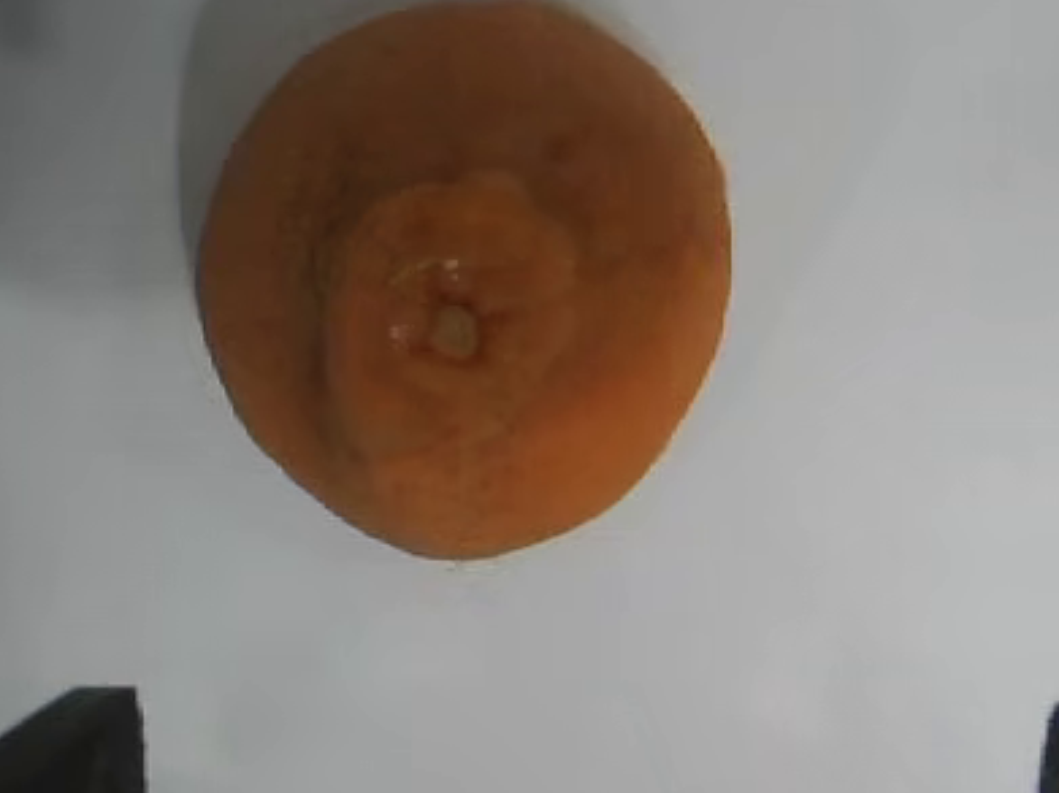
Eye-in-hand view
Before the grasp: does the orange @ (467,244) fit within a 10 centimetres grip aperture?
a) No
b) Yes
b

